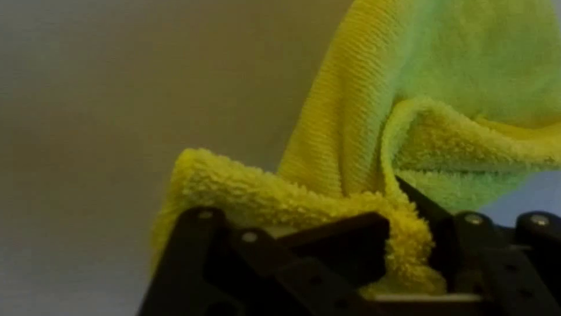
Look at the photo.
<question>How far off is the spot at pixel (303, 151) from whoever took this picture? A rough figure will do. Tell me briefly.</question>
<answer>The spot at pixel (303, 151) sits 6 in from the camera.</answer>
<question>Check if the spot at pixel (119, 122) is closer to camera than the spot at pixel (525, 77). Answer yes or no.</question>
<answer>no</answer>
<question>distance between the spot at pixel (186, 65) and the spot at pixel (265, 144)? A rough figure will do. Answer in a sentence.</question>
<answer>The distance separating the spot at pixel (186, 65) and the spot at pixel (265, 144) is roughly 2 in.</answer>
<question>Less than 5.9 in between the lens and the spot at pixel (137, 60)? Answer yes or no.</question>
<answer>no</answer>
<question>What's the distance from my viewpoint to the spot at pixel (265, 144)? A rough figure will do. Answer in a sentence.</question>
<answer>Seen from the camera, the spot at pixel (265, 144) lies at a depth of 9 in.</answer>
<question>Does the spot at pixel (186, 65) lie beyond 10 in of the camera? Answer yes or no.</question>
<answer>no</answer>
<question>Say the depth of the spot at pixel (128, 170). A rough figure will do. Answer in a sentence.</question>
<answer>The camera sees the spot at pixel (128, 170) at a depth of 9 in.</answer>
